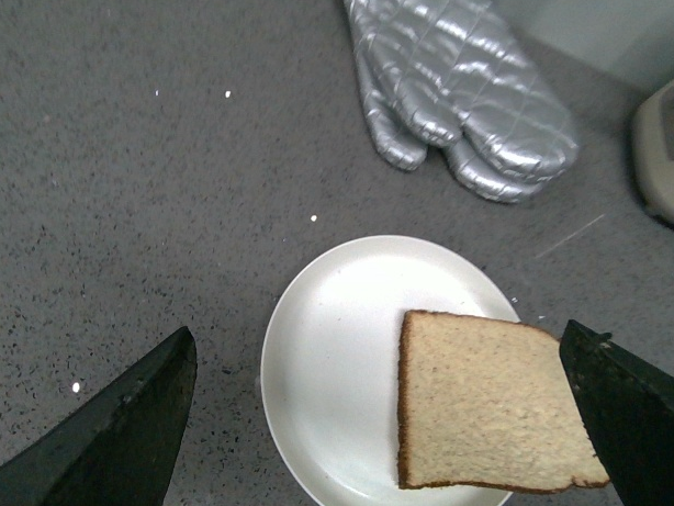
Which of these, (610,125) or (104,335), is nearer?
(104,335)

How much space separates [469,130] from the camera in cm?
36.1

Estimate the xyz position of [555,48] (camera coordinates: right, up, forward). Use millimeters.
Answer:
(253, 235, 507)

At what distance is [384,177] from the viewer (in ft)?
1.18

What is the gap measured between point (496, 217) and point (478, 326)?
0.12m

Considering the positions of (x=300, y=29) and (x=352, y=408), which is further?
(x=300, y=29)

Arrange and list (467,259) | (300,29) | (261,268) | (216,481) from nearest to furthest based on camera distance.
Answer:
(216,481), (261,268), (467,259), (300,29)

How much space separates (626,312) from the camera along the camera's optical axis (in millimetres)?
364

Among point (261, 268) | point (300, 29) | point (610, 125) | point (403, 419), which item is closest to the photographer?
point (403, 419)

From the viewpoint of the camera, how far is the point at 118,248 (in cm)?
27.5

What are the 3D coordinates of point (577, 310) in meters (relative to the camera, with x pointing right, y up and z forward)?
(0.195, -0.046, 0.353)

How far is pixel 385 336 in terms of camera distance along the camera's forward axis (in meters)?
0.30

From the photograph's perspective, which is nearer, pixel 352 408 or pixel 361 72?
pixel 352 408

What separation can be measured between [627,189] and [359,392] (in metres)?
0.35

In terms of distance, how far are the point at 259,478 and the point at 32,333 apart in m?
0.15

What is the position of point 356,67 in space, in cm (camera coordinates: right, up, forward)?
(1.7, 16.7, 39.5)

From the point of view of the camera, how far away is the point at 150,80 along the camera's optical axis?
0.34m

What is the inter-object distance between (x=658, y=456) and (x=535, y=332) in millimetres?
239

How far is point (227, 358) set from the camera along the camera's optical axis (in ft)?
0.87

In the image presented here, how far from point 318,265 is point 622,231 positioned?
29.9 centimetres

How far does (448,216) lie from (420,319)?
0.10 metres

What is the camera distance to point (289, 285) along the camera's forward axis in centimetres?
27.8

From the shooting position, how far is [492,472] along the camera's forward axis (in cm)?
25.4
